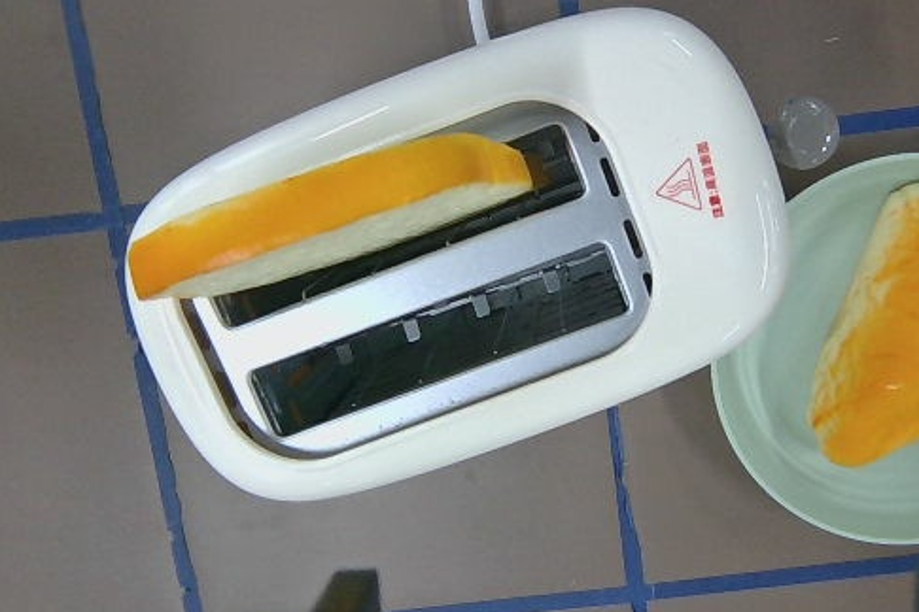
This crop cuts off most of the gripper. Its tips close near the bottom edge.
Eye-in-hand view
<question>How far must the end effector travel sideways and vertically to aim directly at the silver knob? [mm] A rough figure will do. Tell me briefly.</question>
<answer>Shift it 66 mm right and 89 mm up.</answer>
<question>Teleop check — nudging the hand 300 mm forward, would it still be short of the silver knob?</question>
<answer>No</answer>
